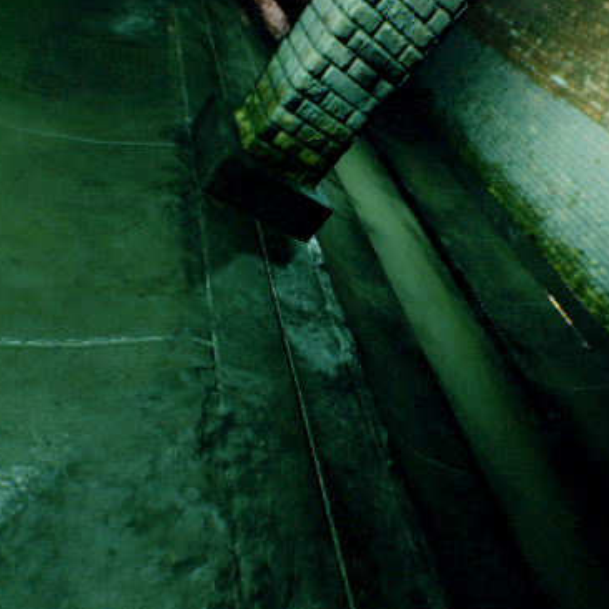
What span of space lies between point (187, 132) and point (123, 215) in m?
0.85

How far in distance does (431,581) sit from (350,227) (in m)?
3.19

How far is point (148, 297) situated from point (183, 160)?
0.97 metres

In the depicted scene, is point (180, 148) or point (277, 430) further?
point (180, 148)

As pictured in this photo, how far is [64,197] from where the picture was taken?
216 centimetres

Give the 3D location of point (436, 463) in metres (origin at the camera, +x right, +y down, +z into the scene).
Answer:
(0.69, 0.81, 2.73)

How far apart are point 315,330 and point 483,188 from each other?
644 centimetres

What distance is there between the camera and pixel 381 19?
2144 mm

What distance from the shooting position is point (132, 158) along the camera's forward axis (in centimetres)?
246

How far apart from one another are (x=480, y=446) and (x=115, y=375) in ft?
8.84

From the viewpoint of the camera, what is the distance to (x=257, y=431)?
1.63 metres

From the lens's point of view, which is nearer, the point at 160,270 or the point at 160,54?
the point at 160,270

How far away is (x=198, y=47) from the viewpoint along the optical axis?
4.00 meters

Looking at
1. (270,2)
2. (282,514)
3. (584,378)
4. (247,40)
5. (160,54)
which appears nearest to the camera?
(282,514)

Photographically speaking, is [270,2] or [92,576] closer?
[92,576]

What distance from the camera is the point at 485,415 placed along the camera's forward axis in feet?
12.9

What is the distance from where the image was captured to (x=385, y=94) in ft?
7.81

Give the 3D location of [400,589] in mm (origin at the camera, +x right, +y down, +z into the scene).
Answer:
(281, 811, 1549)

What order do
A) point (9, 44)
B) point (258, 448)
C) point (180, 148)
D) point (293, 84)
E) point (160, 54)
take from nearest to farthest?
point (258, 448), point (293, 84), point (180, 148), point (9, 44), point (160, 54)

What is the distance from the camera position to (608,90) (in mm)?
6608

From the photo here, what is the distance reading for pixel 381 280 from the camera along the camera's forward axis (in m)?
4.10

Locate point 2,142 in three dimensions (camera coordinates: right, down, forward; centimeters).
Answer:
(-122, -67, 230)

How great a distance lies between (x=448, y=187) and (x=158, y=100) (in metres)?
5.88
